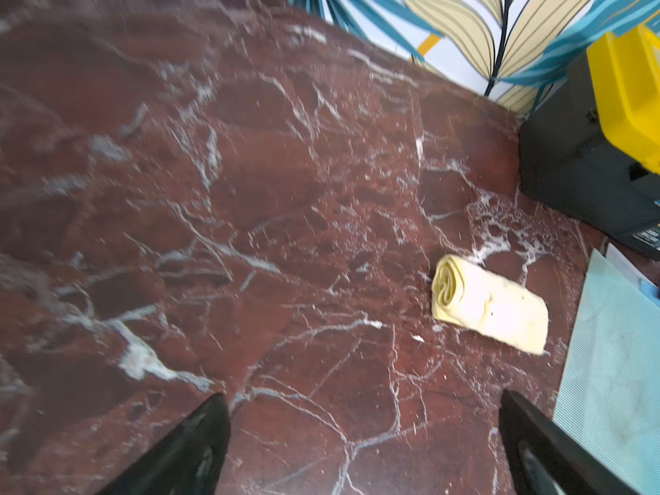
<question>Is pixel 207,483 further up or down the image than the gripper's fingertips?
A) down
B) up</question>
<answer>A)</answer>
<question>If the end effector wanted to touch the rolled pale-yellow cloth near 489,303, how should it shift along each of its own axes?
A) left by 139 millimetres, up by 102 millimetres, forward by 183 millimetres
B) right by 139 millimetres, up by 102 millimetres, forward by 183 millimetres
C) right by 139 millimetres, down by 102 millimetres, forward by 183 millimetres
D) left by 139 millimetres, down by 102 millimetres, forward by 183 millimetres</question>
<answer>C)</answer>
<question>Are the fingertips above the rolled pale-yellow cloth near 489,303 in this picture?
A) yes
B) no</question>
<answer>B)</answer>
